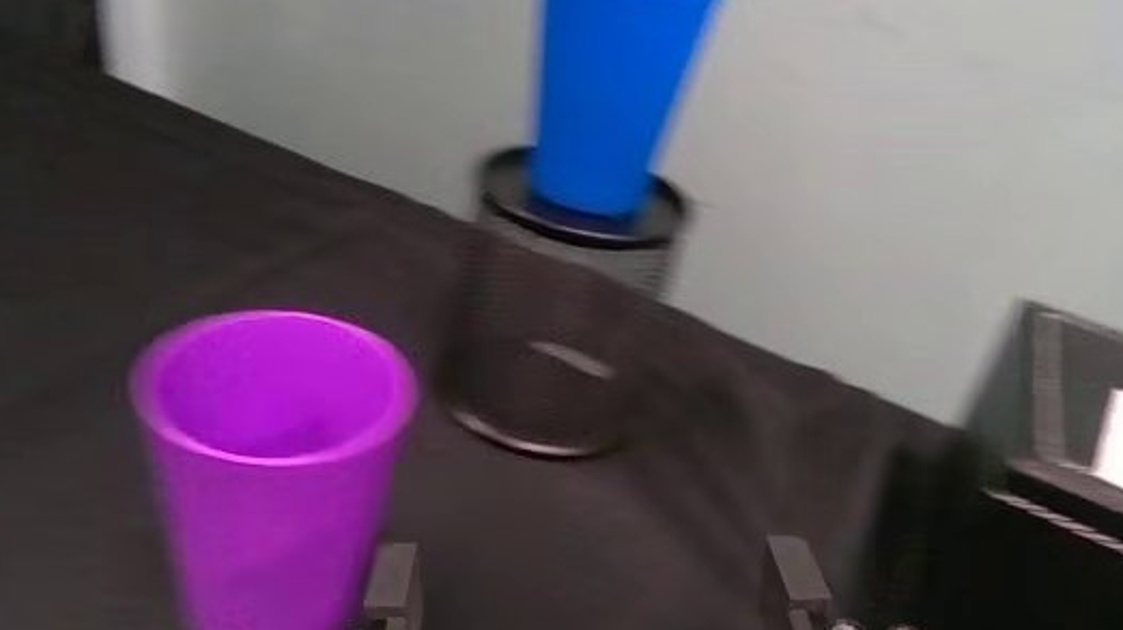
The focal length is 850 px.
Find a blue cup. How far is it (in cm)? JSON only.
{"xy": [624, 22], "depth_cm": 26.7}
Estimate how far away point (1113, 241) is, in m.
0.600
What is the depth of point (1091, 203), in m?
0.598
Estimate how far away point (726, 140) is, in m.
0.708
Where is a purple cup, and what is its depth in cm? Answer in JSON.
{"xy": [276, 413], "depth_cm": 24.4}
